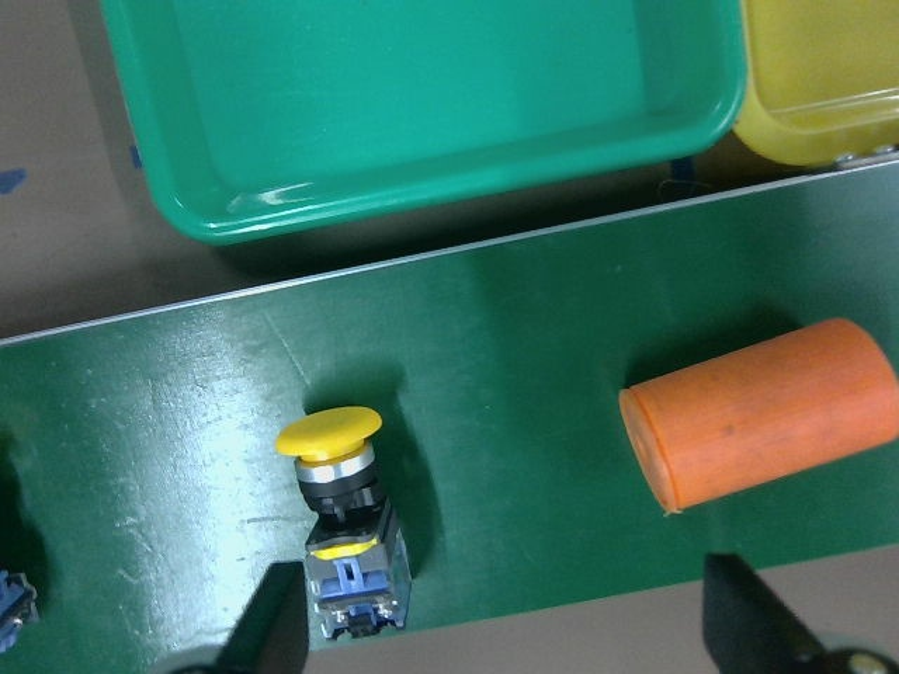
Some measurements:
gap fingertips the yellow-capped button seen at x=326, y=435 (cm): 9.4
